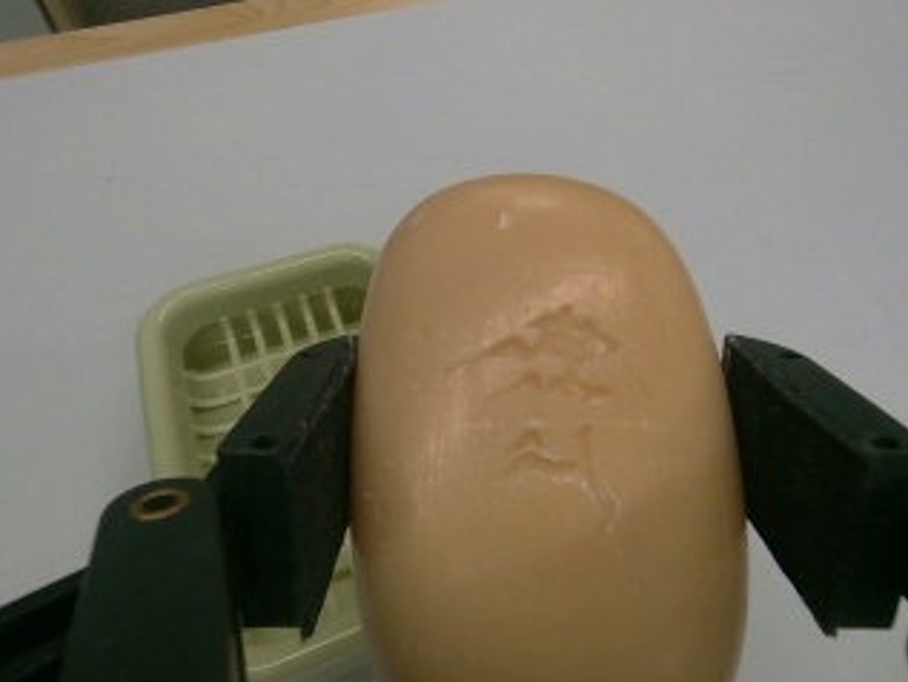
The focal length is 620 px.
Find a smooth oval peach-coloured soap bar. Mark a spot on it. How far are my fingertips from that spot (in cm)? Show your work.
Where the fingertips would meet: at (528, 385), depth ≈ 11.4 cm
Smooth oval peach-coloured soap bar: at (548, 517), depth ≈ 7.4 cm
Ahead = object depth − fingertip depth = 7.4 − 11.4 = -4.0 cm
Right of the fingertips ≈ -0.1 cm
Down from the fingertips ≈ 1.3 cm
Straight-line distance = √(ahead² + right² + down²) = √((-4.0)² + (-0.1)² + 1.3²) = 4.2 cm
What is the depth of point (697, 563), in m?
0.077
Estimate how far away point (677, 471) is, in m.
0.079
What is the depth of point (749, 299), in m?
0.247
